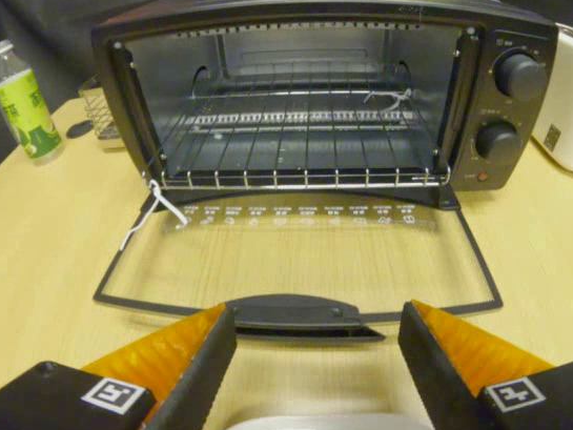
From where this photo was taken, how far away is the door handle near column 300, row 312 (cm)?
17.8 centimetres.
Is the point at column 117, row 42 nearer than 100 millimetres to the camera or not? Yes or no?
No.
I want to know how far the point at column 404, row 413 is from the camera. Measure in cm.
15.9 centimetres.
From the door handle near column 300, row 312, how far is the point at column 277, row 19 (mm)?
192 millimetres.
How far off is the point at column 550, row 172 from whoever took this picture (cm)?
30.0 centimetres.
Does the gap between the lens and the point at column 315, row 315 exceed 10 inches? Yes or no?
No.
